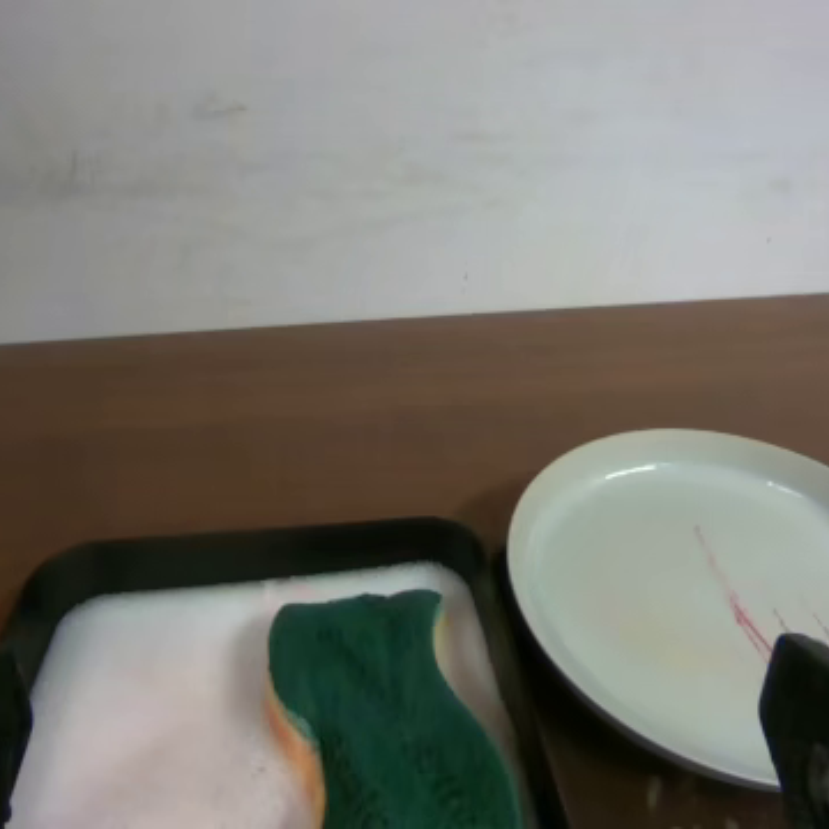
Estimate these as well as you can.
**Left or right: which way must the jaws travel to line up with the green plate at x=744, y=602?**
right

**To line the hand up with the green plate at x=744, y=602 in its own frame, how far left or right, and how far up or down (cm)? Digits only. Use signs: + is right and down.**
(15.0, 14.3)

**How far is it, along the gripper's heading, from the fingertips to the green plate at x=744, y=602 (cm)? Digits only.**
18.5

